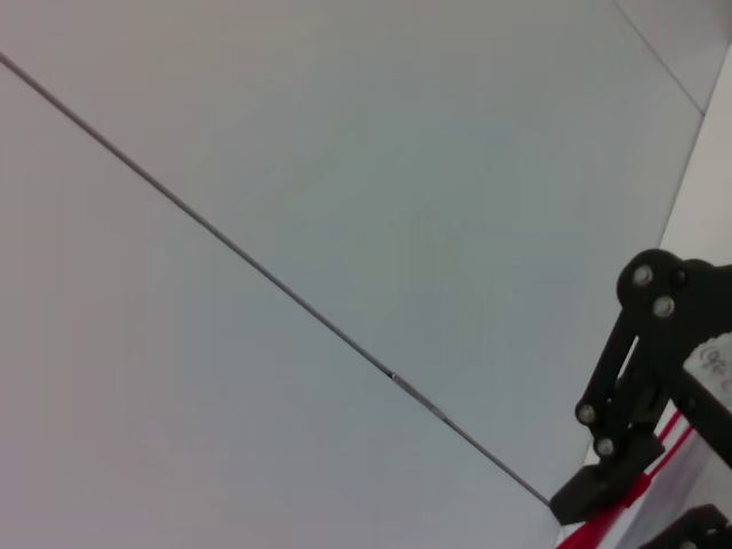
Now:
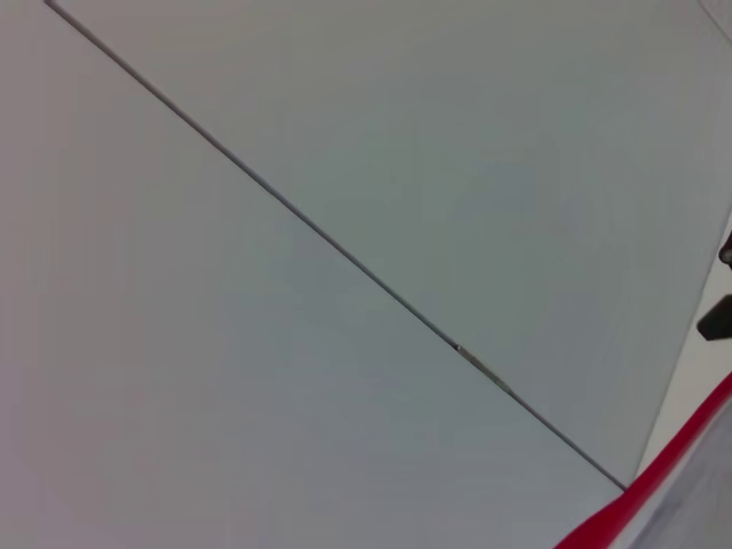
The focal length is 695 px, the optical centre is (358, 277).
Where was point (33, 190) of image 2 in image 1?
out of view
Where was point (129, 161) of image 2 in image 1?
[42, 189]
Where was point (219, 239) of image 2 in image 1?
[140, 269]
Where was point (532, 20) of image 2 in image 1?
[467, 44]
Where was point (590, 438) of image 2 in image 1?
[526, 463]
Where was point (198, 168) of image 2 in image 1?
[118, 195]
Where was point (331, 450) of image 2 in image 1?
[259, 486]
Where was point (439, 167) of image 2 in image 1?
[373, 192]
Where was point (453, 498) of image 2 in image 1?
[387, 530]
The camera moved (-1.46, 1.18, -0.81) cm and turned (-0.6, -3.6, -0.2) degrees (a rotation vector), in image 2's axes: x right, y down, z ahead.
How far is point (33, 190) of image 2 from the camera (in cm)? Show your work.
Same point in image 1: out of view, so can't triangulate
Depth by eye ≈ 33.2 cm
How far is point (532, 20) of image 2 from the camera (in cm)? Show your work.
Same point in image 1: (467, 44)
Lens distortion: small
Corrected for the turn = (467, 44) rotated by (0.6, 3.6, 0.2) degrees = (514, 33)
Parallax in x = 514 - 532 = -18 px
Pixels from centre = 514 - 358 = 156 px
Depth = (focal length × move right - pixels from centre × move ahead) / parallax = (695 × (-1.46) - 156 × (-0.81)) / (-18) = (-1014.7 - (-126.36)) / (-18) = -888.34 / (-18) = 49.4 cm
